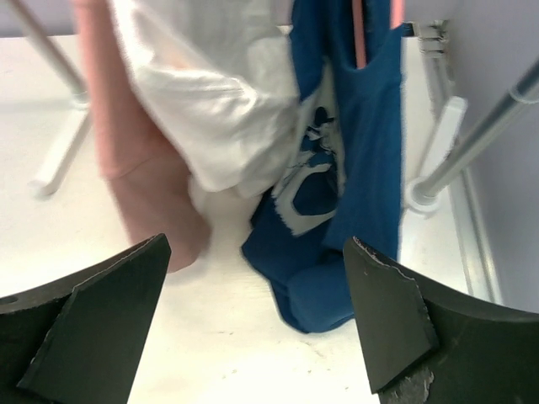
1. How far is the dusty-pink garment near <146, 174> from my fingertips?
Roughly 18.5 cm.
